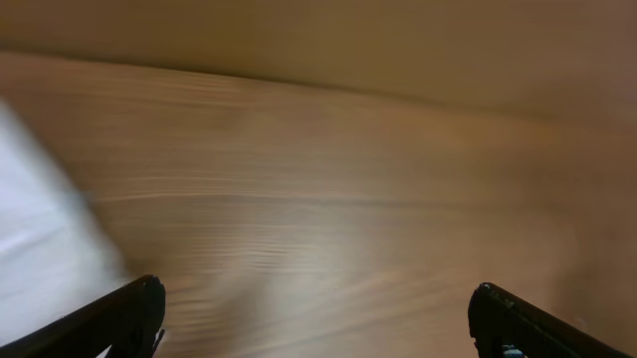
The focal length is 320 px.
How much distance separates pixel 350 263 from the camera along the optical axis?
0.39 meters

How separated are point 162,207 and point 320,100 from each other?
0.25m

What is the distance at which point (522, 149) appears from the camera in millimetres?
524

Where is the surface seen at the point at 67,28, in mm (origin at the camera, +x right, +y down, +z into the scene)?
(-277, -167, 351)

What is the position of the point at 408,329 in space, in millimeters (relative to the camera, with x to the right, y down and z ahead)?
(106, 177, 380)

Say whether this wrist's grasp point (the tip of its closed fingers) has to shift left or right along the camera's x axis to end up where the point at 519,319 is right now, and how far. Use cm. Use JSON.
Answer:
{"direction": "right", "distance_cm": 4.7}

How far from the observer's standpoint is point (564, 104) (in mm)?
524

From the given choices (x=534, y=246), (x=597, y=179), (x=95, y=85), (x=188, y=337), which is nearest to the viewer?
(x=188, y=337)

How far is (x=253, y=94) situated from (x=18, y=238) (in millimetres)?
289

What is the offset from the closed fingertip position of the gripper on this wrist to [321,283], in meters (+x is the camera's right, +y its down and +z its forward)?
(0.004, 0.086, 0.277)

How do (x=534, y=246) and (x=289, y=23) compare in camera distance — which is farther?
(x=534, y=246)

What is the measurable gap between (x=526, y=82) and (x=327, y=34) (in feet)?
1.00

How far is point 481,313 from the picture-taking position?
90mm

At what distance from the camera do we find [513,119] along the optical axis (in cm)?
54.1

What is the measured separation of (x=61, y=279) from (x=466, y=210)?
1.575 feet

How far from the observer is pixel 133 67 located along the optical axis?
15.91 inches

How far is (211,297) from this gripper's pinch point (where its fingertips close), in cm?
28.4

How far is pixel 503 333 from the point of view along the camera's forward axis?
7.9 cm

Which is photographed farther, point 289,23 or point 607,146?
point 607,146

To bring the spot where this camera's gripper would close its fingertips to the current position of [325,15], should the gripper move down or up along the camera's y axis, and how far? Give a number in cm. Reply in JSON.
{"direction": "up", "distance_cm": 20.8}

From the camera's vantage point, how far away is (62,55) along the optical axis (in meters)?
0.38

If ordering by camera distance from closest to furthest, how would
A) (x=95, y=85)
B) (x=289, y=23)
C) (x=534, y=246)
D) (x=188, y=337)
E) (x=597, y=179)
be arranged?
(x=188, y=337)
(x=289, y=23)
(x=95, y=85)
(x=534, y=246)
(x=597, y=179)

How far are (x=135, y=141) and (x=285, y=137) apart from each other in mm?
176

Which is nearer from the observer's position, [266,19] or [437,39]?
[266,19]

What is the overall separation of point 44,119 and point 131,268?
19.7 centimetres

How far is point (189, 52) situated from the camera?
390 mm

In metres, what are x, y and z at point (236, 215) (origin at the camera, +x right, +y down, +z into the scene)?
(-0.096, 0.041, 0.375)
